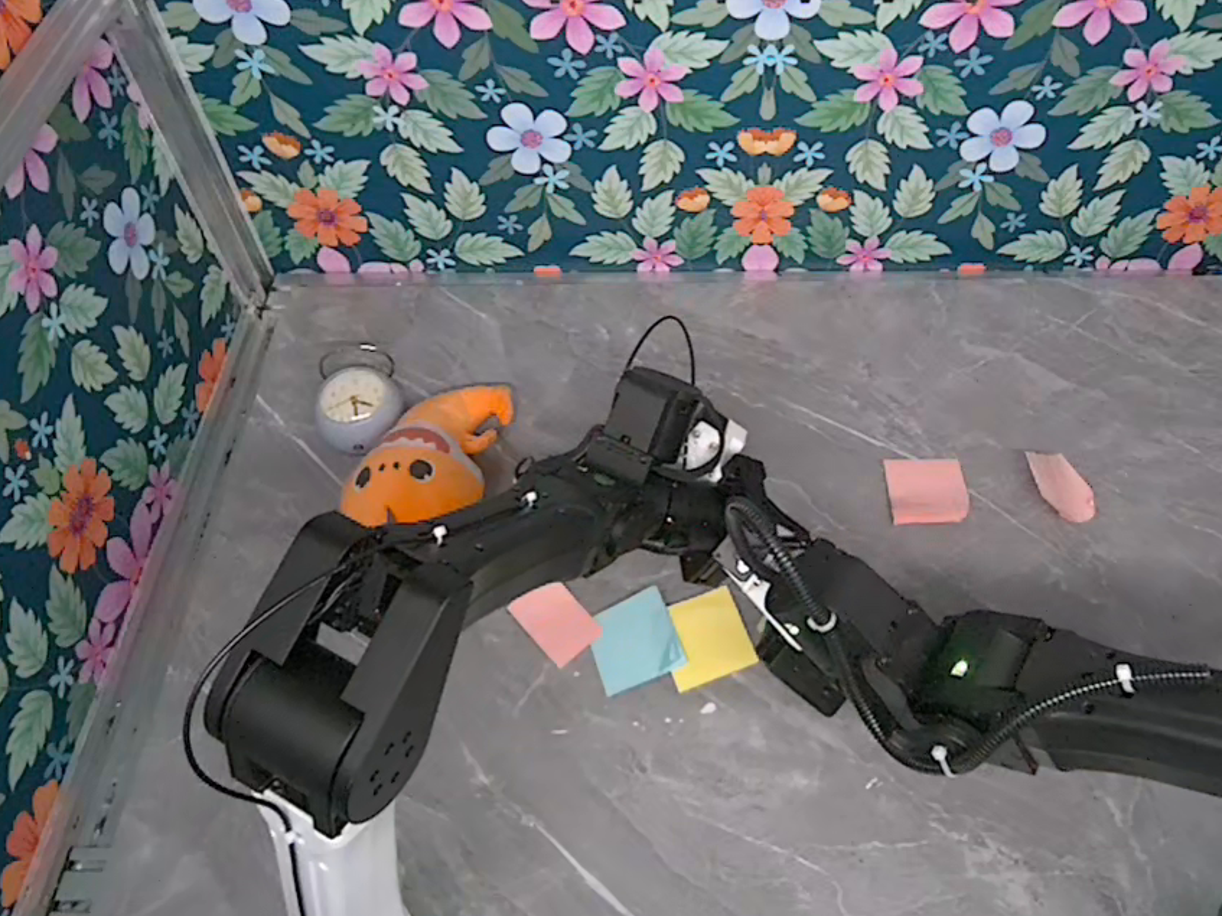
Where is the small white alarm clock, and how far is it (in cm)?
(361, 403), 106.5 cm
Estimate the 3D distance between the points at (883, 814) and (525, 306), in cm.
66.1
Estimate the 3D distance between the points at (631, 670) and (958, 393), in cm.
46.0
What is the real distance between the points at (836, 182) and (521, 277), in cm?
38.3
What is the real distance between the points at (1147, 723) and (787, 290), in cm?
76.5
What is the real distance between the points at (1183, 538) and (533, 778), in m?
0.65
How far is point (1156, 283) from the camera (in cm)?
124.0
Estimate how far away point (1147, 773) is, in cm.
53.1
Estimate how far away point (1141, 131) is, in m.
1.11
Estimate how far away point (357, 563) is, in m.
0.55
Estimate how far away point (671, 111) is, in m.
1.10
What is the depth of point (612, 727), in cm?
90.1
